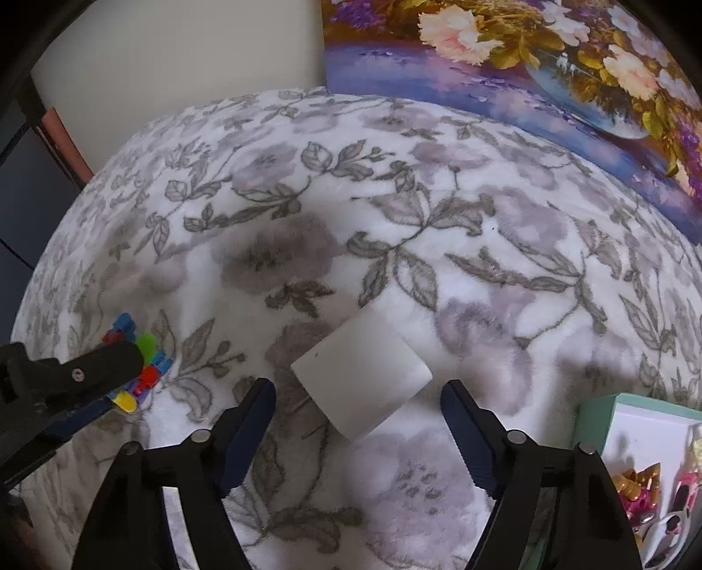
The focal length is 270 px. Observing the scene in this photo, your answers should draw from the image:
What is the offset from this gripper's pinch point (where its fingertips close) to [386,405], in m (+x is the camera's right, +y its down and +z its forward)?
(0.010, -0.002, -0.038)

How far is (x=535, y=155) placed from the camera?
18.3 centimetres

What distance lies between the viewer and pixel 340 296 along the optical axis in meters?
0.141

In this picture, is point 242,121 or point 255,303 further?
point 242,121

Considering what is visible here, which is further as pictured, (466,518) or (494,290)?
(494,290)

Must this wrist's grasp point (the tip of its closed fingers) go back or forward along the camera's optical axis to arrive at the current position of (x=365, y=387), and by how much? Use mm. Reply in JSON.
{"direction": "back", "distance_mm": 37}

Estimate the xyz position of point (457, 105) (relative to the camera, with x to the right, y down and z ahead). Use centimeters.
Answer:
(11.2, -22.4, 21.8)

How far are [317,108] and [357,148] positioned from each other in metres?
0.109

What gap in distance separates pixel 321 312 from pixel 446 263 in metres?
0.073

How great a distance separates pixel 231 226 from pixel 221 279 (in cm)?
4.5

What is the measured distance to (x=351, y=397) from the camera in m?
0.091

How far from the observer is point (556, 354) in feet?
0.377

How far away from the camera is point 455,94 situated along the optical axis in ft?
0.681

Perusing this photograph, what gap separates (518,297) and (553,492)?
11.1 centimetres

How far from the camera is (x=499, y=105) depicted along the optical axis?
19.5 centimetres

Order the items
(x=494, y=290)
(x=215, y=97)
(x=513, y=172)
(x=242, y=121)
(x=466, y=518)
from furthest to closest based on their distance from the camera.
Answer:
(x=215, y=97) → (x=242, y=121) → (x=513, y=172) → (x=494, y=290) → (x=466, y=518)

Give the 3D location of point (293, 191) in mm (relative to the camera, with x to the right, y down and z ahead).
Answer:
(-45, -84, 178)

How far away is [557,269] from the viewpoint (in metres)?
0.136

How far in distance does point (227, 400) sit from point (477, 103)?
34.4 centimetres

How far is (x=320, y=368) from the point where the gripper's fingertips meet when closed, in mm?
36

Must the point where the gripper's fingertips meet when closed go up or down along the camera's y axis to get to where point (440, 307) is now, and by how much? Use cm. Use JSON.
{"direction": "up", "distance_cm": 3.7}

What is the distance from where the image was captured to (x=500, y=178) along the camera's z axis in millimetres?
169

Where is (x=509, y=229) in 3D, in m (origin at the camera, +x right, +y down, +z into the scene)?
(0.097, -0.051, 0.146)

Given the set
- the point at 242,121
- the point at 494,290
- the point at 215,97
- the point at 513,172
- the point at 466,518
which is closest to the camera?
the point at 466,518

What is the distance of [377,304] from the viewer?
5.40 inches
